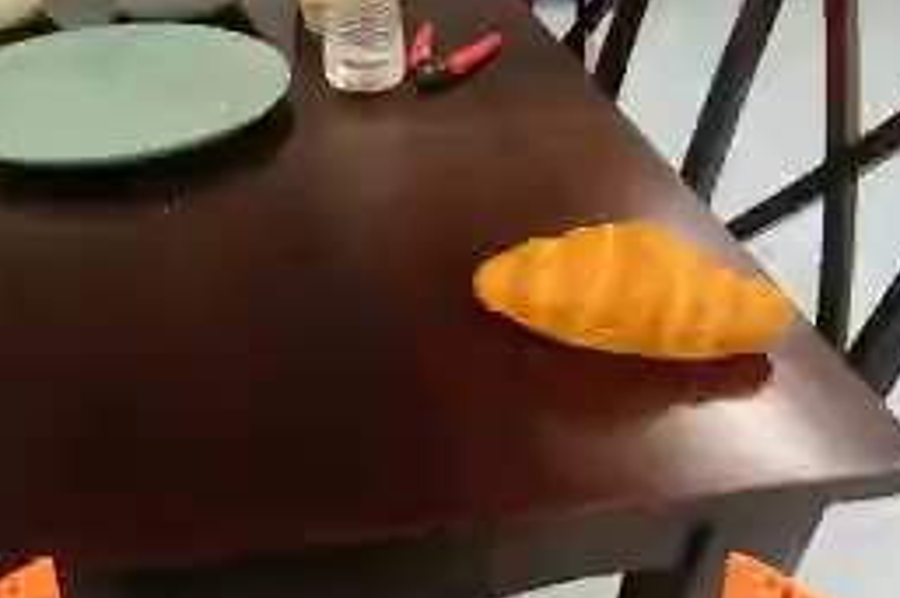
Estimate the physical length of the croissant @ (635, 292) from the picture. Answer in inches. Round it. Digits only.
5
